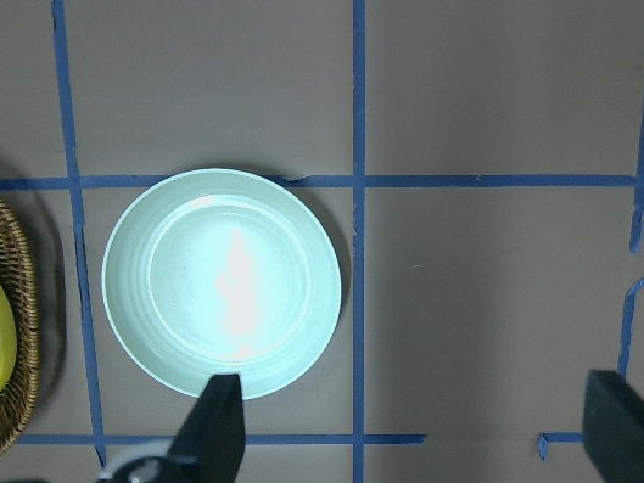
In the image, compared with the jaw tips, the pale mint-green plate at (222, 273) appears higher.
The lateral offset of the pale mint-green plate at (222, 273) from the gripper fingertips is 14.4 cm left.
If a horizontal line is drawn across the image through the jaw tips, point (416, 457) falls below it.
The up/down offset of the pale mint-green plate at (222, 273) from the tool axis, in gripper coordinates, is 4.7 cm down.
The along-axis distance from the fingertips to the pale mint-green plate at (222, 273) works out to 31.5 cm.
